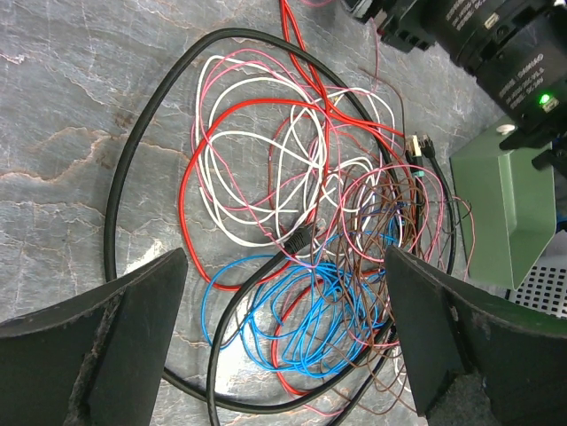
Q1. The point at (71,36) from the point at (407,311), distance in cm? Reply in plain English.
A1. It comes to 21.6 cm.

Q2. Depth to the point at (404,167), please. Give it in cm. Reply in plain English.
A2. About 36.4 cm.

Q3. please estimate depth for the point at (100,236)
Give it in cm. Reply in plain English.
A3. Roughly 20.3 cm.

Q4. what depth is the point at (426,390) at
Give it in cm. Reply in plain English.
A4. About 10.5 cm from the camera.

Q5. Of the point at (210,406) and the point at (71,36), which one is farther from the camera? Reply in plain English.
A5. The point at (210,406), I'd say.

Q6. Tell me if the point at (407,311) is farther away than the point at (45,50).
A6. no

Q7. Kindly provide the distance between the point at (210,406) and the point at (426,390). Give it in cm. Reply in plain English.
A7. approx 18.8 cm

